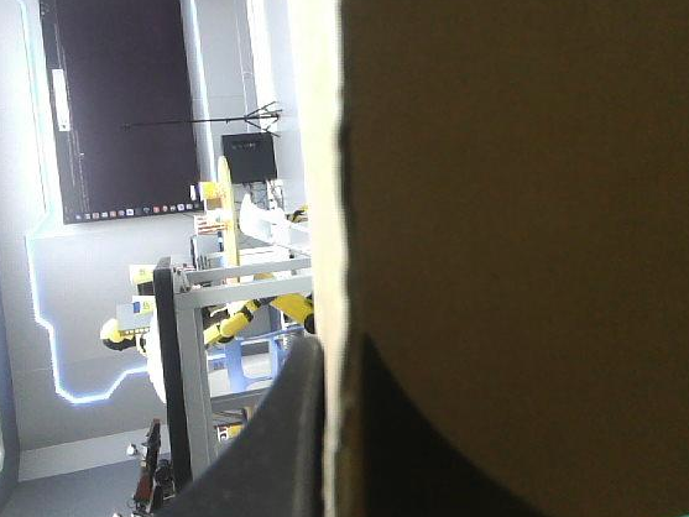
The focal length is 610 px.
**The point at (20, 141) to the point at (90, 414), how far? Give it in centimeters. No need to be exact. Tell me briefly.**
276 centimetres

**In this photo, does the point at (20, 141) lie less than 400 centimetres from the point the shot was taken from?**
No.

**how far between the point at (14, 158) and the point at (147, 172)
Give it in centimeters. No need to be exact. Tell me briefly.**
~117 centimetres

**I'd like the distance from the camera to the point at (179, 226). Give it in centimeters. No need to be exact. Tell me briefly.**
Roughly 599 centimetres from the viewpoint.

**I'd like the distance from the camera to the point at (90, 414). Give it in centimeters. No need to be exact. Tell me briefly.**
620 centimetres, roughly.

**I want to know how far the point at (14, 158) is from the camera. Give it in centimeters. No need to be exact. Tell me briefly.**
About 551 centimetres from the camera.

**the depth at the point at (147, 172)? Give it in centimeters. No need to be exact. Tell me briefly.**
Its depth is about 580 centimetres.

